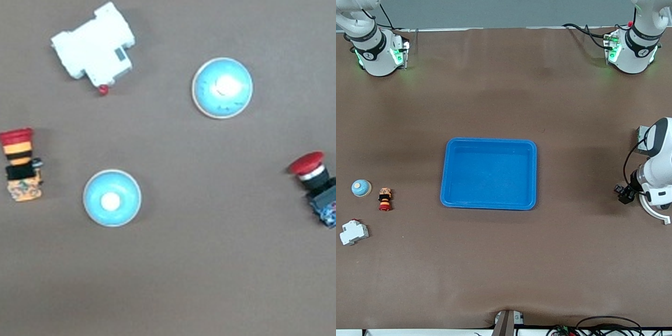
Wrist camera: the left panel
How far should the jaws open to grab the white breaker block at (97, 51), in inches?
3.1
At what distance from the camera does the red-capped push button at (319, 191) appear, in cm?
57.9
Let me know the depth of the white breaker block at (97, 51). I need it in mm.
562
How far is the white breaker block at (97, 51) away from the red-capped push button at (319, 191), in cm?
27.7
